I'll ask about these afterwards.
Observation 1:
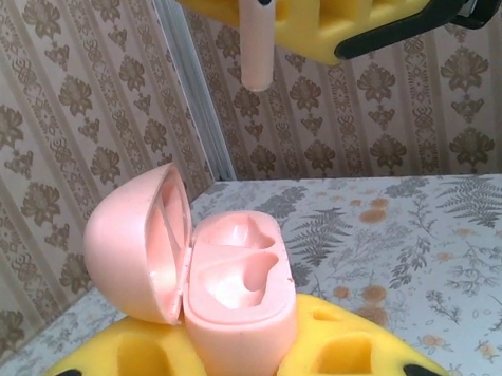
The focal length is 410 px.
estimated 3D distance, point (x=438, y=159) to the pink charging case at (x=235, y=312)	773 millimeters
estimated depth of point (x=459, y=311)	440 millimeters
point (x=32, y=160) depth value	637 millimeters
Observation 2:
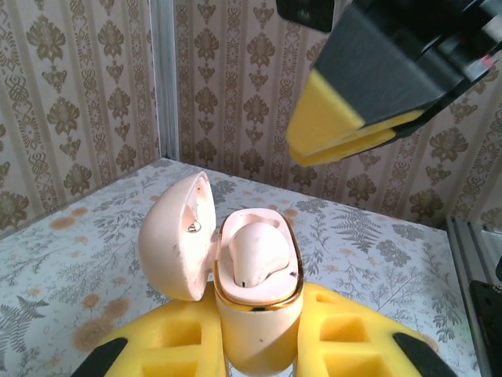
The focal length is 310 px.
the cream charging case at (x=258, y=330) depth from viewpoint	66 millimeters
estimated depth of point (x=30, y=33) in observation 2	503 millimeters
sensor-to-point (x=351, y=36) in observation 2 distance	135 millimeters
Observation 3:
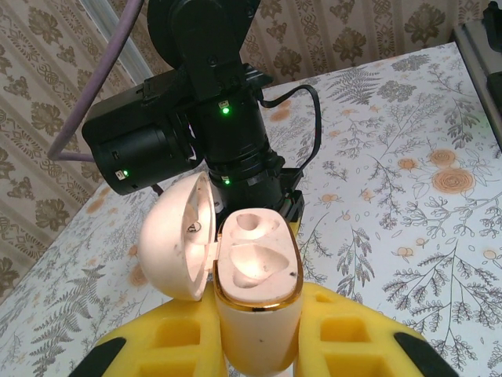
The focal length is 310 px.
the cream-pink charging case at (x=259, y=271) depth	80 millimeters
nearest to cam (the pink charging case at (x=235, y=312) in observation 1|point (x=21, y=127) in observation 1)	the pink charging case at (x=235, y=312) in observation 1
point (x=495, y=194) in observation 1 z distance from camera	612 millimeters
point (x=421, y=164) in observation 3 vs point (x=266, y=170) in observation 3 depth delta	117 millimeters
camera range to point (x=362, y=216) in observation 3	347 millimeters
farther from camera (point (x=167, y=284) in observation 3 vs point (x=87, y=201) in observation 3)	point (x=87, y=201) in observation 3
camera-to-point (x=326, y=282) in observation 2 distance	467 millimeters
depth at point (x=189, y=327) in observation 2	68 millimeters
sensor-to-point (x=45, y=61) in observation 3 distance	628 millimeters
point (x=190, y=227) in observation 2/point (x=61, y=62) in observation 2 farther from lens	point (x=61, y=62) in observation 2
